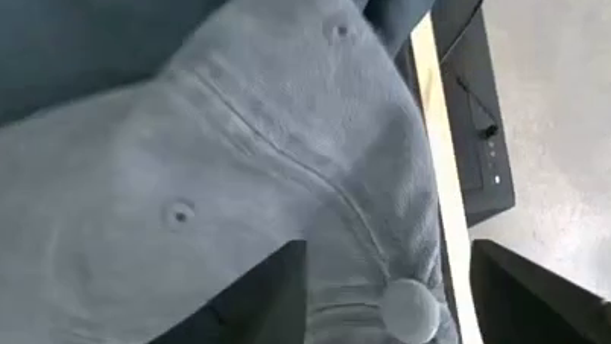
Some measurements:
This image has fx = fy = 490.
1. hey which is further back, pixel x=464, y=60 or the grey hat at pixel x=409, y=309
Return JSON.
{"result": "pixel x=464, y=60"}
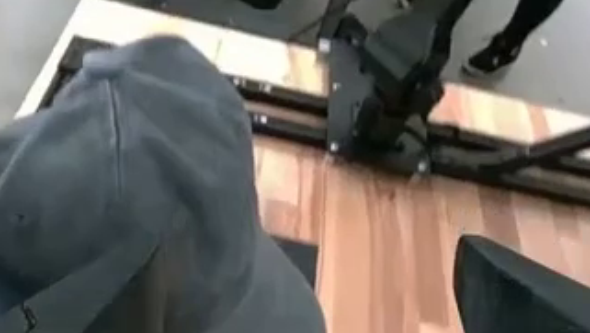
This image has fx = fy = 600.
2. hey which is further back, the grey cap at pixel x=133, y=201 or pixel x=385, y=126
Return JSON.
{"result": "pixel x=385, y=126"}
